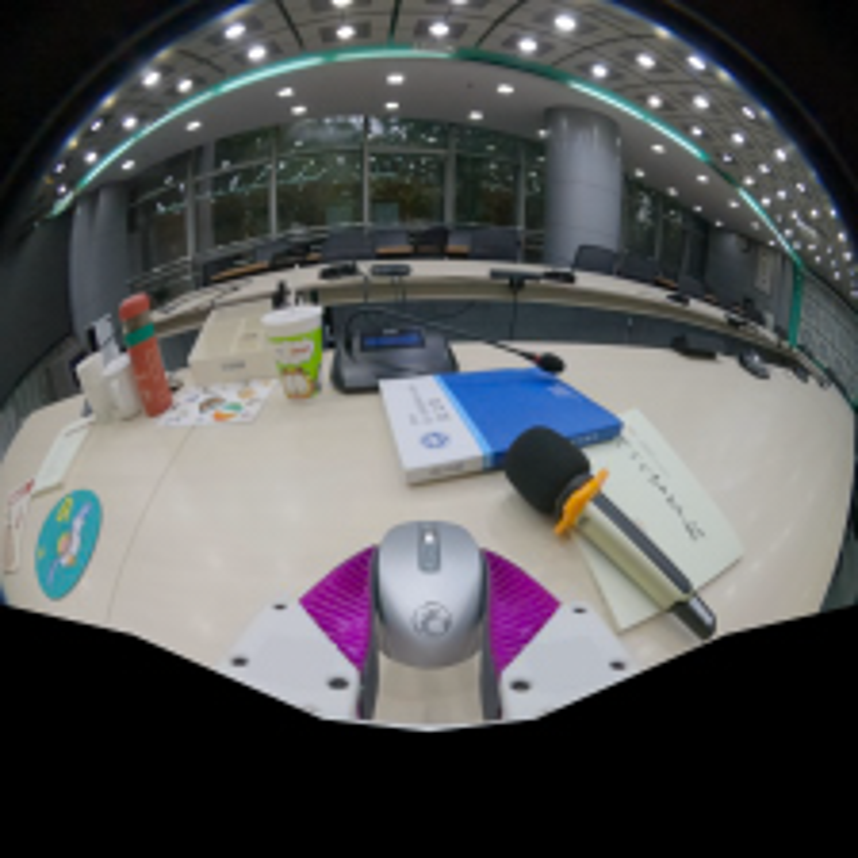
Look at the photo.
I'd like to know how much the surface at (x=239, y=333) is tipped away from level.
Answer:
roughly 31°
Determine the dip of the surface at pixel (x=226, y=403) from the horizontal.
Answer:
roughly 0°
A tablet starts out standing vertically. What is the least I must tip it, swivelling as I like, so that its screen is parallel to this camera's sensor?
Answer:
roughly 34°
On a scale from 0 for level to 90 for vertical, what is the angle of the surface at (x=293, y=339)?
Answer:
roughly 90°
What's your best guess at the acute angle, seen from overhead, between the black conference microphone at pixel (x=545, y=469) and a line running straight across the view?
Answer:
roughly 52°
